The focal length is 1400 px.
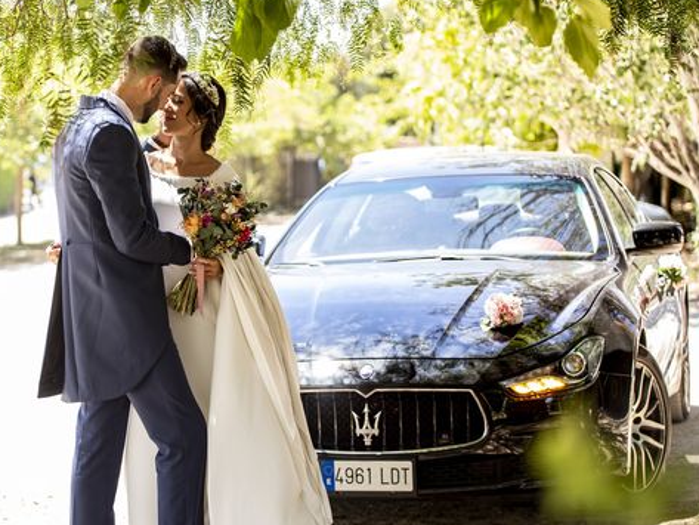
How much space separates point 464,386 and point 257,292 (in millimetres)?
1095

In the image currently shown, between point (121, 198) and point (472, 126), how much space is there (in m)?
13.7

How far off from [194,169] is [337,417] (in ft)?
4.28

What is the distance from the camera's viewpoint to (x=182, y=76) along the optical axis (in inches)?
216

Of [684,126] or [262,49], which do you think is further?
[684,126]

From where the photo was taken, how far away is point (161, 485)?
505 centimetres

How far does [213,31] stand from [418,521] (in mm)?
2523

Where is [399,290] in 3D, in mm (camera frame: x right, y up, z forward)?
(242, -135, 6750)

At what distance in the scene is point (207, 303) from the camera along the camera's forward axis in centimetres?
533

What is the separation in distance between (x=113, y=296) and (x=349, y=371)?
1.56 meters

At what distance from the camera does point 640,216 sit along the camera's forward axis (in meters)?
8.76

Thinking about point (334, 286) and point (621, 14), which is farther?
point (334, 286)

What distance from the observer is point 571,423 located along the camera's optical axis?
5933 mm

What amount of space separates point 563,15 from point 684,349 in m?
4.41

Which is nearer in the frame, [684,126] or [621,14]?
[621,14]

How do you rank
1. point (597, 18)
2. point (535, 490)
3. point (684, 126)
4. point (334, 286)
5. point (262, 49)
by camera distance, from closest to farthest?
point (597, 18) → point (262, 49) → point (535, 490) → point (334, 286) → point (684, 126)

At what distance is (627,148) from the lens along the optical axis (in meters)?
18.9

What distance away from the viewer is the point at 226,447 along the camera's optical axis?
17.0 ft

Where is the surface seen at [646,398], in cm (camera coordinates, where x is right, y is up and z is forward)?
(140, -64, 665)

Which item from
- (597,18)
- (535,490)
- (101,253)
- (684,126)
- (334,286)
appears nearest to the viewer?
(597,18)

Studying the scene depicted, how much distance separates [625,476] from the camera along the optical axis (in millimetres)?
6043

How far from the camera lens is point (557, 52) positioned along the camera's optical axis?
16428mm

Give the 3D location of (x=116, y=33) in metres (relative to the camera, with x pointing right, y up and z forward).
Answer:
(-0.90, 0.88, 5.37)
